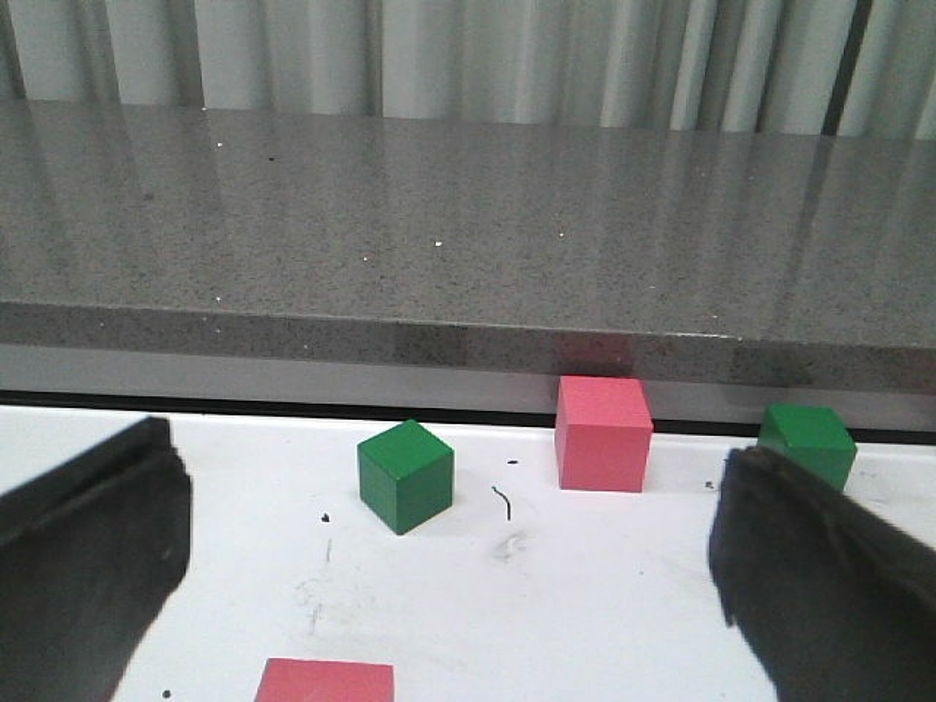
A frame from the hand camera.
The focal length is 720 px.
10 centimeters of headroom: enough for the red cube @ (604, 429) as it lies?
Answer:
Yes.
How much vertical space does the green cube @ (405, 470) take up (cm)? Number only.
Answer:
5.0
